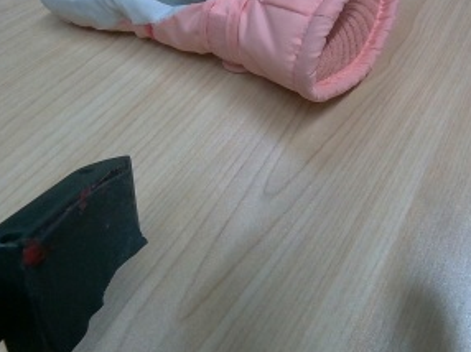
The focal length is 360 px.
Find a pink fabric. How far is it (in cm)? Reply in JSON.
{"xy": [295, 23], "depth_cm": 13.2}
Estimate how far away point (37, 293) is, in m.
0.057
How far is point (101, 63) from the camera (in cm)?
18.7
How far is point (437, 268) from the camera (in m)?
0.113
